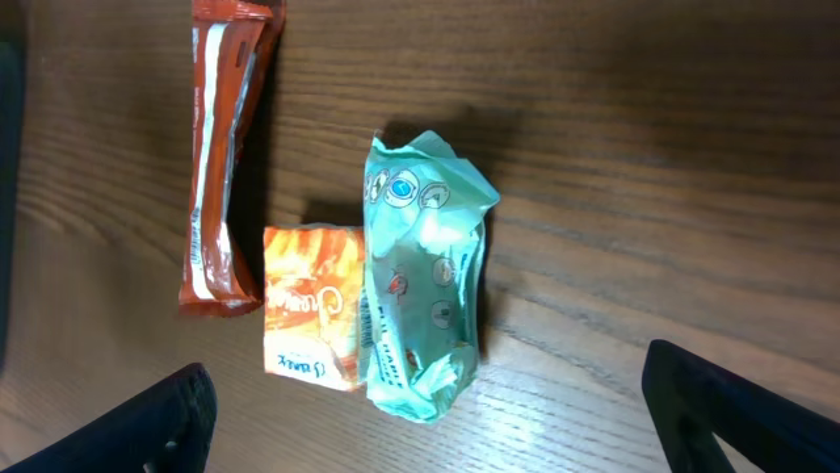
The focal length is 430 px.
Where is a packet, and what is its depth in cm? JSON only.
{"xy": [429, 196], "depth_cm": 14.5}
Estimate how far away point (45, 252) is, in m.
0.339
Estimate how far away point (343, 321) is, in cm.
18.7
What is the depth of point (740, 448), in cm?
6.3
